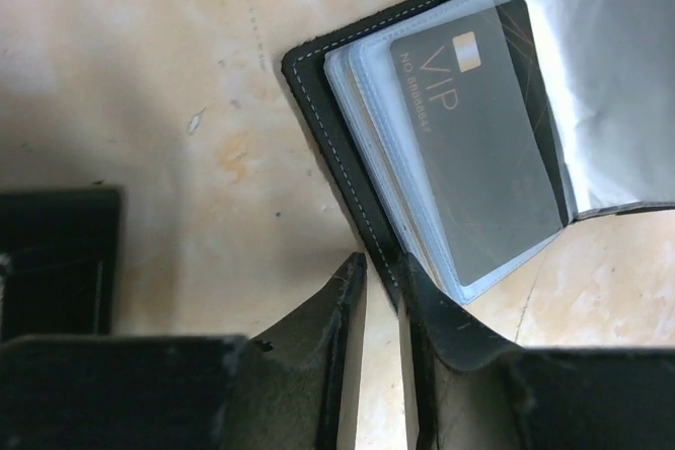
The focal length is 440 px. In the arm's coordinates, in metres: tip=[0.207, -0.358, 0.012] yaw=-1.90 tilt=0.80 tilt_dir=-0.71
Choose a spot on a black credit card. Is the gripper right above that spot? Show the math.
Black credit card: at (462, 62)
Where the gripper would land: (376, 261)
Gap right in the image ~ 0.024 m
Gap up in the image ~ 0.066 m
Image right, in the arm's axes = (cos(yaw), sin(yaw)) = (cos(-1.90), sin(-1.90)) = (-0.323, -0.946)
Image up, in the arm's axes = (-sin(yaw), cos(yaw)) = (0.946, -0.323)
Move = gap right * image right + gap up * image up = 0.024 * (-0.323, -0.946) + 0.066 * (0.946, -0.323) = (0.055, -0.044) m
Target = tip + move = (0.207, -0.358) + (0.055, -0.044) = (0.262, -0.402) m
Distance to move = sqrt(0.055**2 + (-0.044)**2) = 0.070 m
Lined up (within 0.02 m)? 0.070 >= 0.02, so no
